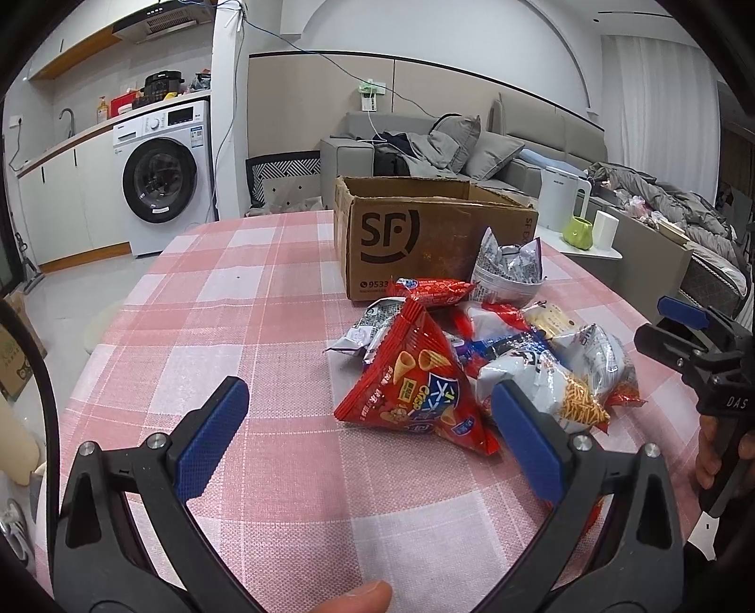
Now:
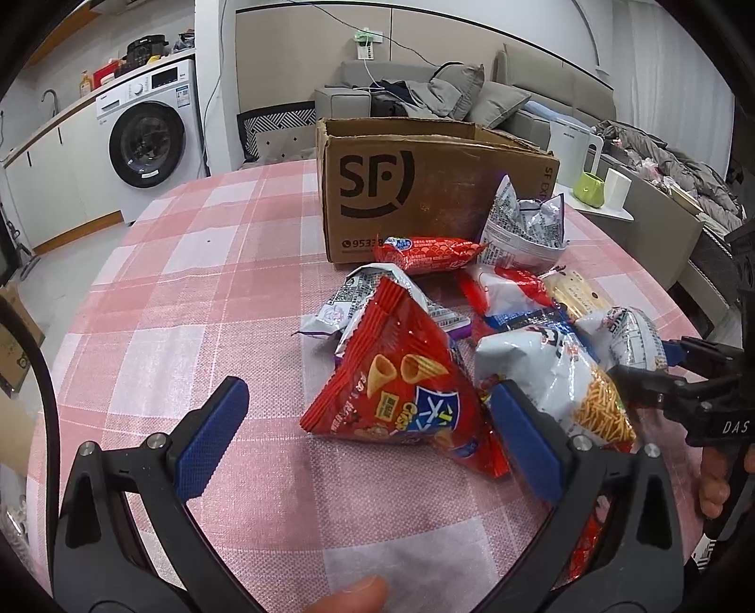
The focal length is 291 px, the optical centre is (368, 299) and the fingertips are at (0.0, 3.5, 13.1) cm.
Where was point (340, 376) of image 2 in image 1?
[371, 373]
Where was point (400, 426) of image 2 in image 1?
[417, 405]
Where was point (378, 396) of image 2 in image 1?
[401, 382]
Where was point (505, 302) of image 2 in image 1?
[488, 330]
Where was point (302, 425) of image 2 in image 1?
[335, 415]
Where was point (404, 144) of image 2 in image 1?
[412, 204]
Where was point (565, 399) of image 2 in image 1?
[549, 403]
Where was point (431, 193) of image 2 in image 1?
[432, 244]
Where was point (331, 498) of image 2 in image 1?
[357, 477]
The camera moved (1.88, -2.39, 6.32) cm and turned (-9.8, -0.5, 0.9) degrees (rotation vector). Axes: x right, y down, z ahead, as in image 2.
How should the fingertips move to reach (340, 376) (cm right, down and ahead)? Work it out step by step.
In image 1: (371, 373)
Lens distortion: small
With the camera's turn undone = (371, 373) rotated by (9.8, 0.5, -0.9) degrees = (374, 322)
Parallax in y = 322 - 376 = -54 px
Pixels from centre = 322 - 299 = 23 px
Depth = (focal length × move down - pixels from centre × move ahead) / parallax = (291 × (-2.39) - 23 × 6.32) / (-54) = (-695.49 - 145.36) / (-54) = -840.85 / (-54) = 15.6 cm
Right of the camera ≈ -1.5 cm
Down from the camera ≈ 4.3 cm
From the fingertips = (right, down, depth) - fingertips = (-1.5, 4.3, 15.6) - (0.0, 3.5, 13.1) = (-1.5, 0.8, 2.5) cm
Between the fingers? no
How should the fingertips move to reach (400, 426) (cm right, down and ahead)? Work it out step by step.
In image 1: (417, 405)
Lens distortion: small
With the camera's turn undone = (417, 405) rotated by (9.8, 0.5, -0.9) degrees = (419, 351)
Parallax in y = 351 - 426 = -75 px
Pixels from centre = 351 - 299 = 52 px
Depth = (focal length × move down - pixels from centre × move ahead) / parallax = (291 × (-2.39) - 52 × 6.32) / (-75) = (-695.49 - 328.64) / (-75) = -1024.13 / (-75) = 13.7 cm
Right of the camera ≈ 1.7 cm
Down from the camera ≈ 6.4 cm
From the fingertips = (right, down, depth) - fingertips = (1.7, 6.4, 13.7) - (0.0, 3.5, 13.1) = (1.7, 2.9, 0.6) cm
Between the fingers? no
